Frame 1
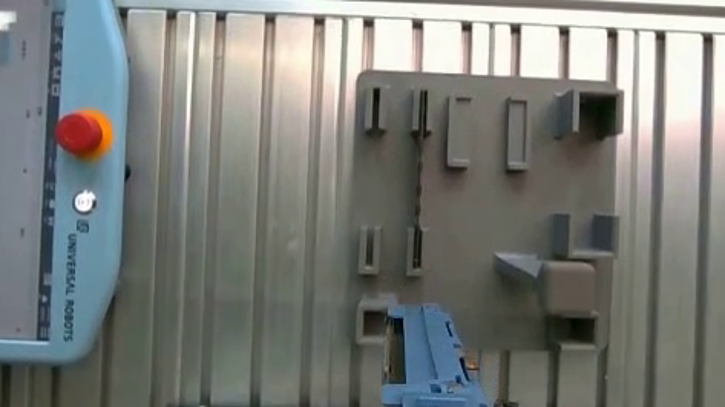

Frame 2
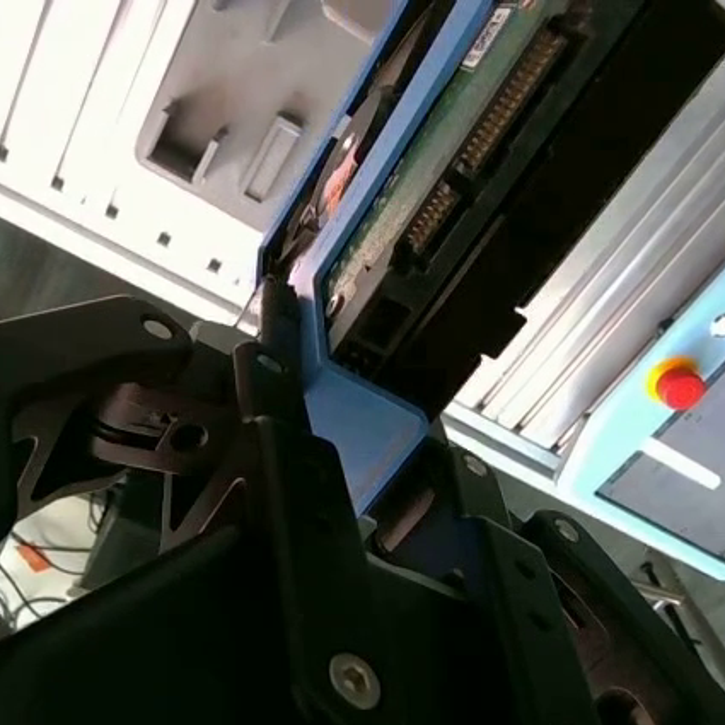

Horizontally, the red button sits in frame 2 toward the right.
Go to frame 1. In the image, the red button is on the left.
